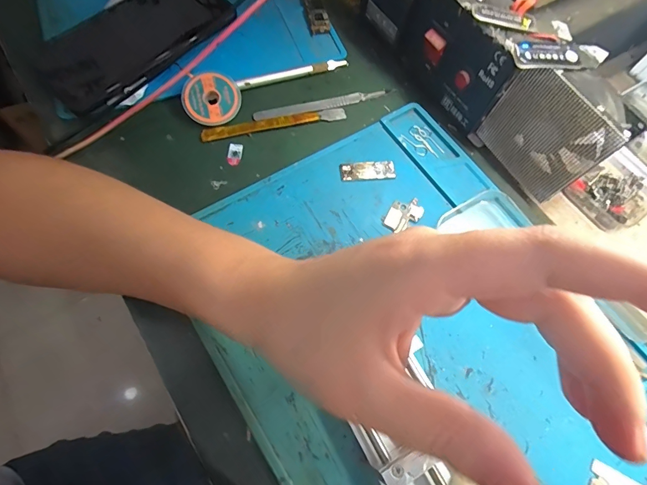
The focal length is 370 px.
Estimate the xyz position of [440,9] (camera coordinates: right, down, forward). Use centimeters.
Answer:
(8.5, -16.9, 26.9)

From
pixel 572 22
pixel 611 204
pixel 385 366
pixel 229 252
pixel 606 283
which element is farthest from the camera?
pixel 611 204

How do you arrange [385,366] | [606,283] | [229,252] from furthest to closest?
[229,252], [385,366], [606,283]

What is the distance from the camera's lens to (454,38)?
0.887 feet

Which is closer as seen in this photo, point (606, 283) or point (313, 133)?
point (606, 283)

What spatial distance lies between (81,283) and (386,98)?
0.273 metres

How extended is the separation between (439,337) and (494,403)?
51mm

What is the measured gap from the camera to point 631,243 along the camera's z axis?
0.295 metres

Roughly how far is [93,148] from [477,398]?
12.79 inches

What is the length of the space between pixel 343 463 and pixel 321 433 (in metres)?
0.020

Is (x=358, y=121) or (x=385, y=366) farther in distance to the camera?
(x=358, y=121)

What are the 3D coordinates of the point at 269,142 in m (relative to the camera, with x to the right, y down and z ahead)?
(-0.044, -0.082, 0.302)

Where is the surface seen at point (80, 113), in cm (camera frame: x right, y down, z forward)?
(-18.6, -9.9, 28.4)

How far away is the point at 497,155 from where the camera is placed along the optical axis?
305 mm

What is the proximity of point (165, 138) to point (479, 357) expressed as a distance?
11.04 inches

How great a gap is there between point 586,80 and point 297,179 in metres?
0.200

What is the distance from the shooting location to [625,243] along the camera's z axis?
0.296m

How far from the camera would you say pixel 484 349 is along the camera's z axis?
0.248 meters

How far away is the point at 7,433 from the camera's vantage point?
0.821 metres

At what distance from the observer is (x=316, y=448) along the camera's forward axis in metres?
0.217

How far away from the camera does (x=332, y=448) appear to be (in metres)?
0.218

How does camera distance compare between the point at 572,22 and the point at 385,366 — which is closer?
the point at 385,366

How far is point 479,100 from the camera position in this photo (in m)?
0.284
